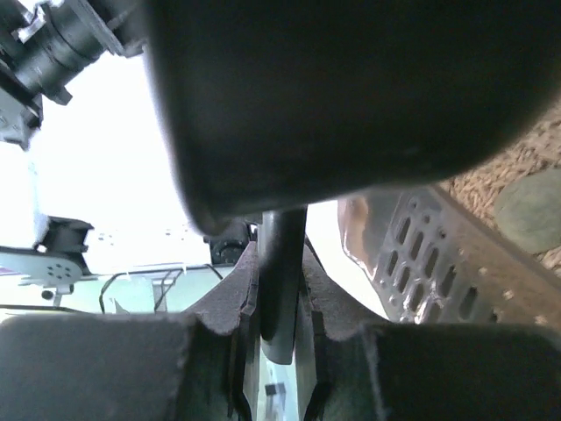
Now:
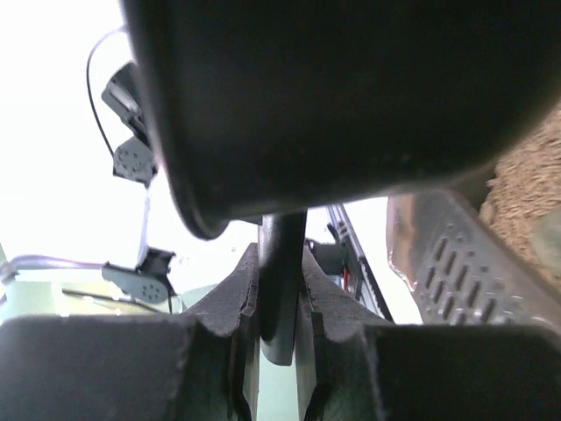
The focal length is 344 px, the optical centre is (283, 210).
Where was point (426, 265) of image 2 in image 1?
[387, 249]
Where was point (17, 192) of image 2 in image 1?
out of view
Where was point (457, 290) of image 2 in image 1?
[426, 277]
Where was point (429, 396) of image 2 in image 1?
on the gripper
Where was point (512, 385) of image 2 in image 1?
on the gripper
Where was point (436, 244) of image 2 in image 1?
[397, 224]
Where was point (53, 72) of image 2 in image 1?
out of view
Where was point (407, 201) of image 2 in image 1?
hidden
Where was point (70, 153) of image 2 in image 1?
out of view
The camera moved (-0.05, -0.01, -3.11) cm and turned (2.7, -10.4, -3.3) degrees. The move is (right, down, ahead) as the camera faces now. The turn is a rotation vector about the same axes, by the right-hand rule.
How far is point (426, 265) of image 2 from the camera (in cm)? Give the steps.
In image 1: (387, 249)
Lens distortion: small
Corrected for the turn = (387, 249) rotated by (-2.7, 10.4, 3.3) degrees = (458, 278)
Shift in x = 458 - 426 = 32 px
Pixels from centre = 458 - 283 = 175 px
Depth = (focal length · move right - pixels from centre · move ahead) / shift = (344 · (-0.05) - 175 · (-3.11)) / 32 = (-17.2 - (-544.25)) / 32 = 527.05 / 32 = 16.5 cm
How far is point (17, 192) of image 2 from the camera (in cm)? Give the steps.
In image 1: out of view, so can't triangulate
Depth ≈ 88.4 cm
